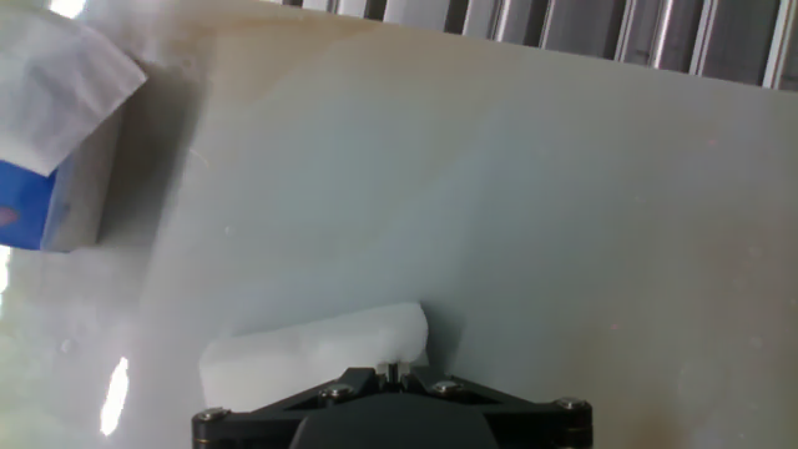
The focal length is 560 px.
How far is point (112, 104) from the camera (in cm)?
23.6
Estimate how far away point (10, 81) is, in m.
0.218
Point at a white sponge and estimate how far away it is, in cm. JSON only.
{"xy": [262, 367], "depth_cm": 26.2}
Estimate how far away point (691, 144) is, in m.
0.284
